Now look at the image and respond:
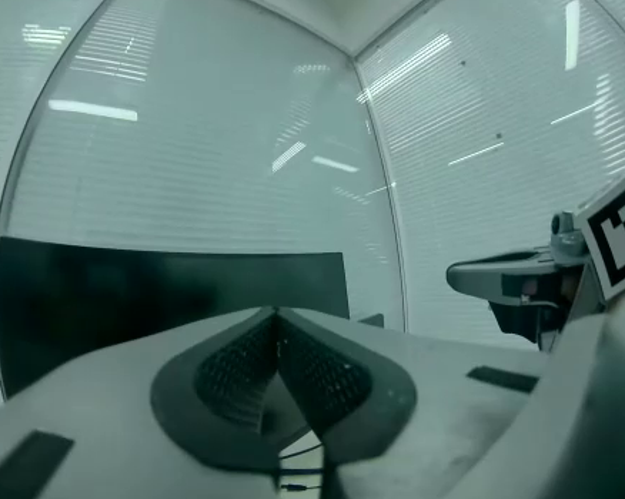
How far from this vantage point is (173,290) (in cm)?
24.1

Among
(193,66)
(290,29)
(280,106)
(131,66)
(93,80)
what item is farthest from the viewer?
(290,29)

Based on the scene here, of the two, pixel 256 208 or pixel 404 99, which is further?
pixel 404 99

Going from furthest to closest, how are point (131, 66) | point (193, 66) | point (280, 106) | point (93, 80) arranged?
point (280, 106) > point (193, 66) > point (131, 66) > point (93, 80)

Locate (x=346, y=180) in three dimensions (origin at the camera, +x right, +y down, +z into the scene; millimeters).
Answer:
(131, -257, 787)

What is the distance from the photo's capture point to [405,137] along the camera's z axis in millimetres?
887

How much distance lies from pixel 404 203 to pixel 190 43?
1045 millimetres

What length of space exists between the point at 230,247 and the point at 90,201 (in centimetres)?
32.6

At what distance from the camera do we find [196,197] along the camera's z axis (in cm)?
43.9

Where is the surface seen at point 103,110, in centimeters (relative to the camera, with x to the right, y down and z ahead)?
(-47.5, -29.9, 28.4)

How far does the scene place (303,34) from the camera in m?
0.77

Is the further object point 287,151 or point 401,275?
point 401,275

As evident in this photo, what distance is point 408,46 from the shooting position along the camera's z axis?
770 millimetres

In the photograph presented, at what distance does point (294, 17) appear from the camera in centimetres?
71.5

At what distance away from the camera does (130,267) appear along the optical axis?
7.95 inches

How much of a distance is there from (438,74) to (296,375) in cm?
116.8

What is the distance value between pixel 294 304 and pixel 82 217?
45.7cm

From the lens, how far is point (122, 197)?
1.091ft

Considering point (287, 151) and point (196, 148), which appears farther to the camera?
point (287, 151)

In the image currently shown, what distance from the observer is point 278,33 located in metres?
0.66

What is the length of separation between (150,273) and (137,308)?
0.04m

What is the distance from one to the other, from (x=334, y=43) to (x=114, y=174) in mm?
1332

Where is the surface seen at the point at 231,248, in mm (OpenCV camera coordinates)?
(-190, 2, 491)
